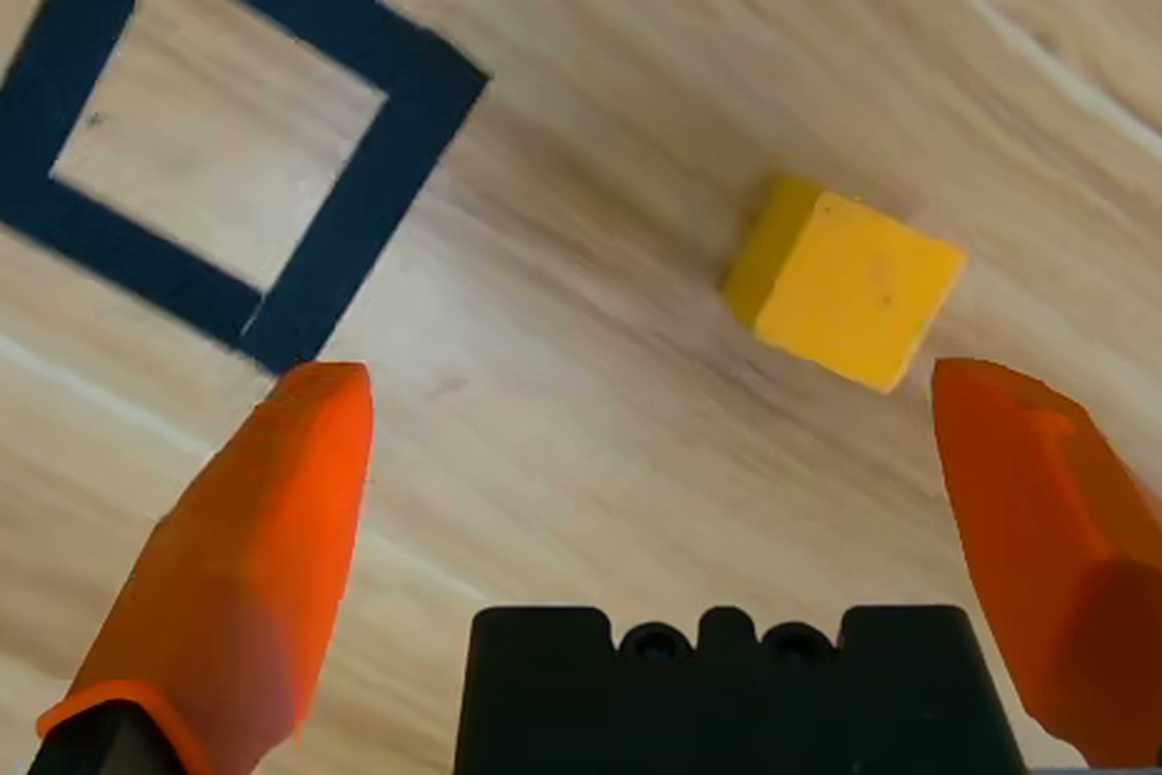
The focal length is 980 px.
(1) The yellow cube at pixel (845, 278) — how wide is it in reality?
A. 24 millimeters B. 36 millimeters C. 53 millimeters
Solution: C.
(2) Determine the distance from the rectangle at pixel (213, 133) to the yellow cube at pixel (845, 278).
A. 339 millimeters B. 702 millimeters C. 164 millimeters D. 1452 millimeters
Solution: C.
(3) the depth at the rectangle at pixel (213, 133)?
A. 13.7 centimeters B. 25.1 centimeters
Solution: B.
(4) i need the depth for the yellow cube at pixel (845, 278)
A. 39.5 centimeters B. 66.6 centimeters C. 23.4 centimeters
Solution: C.
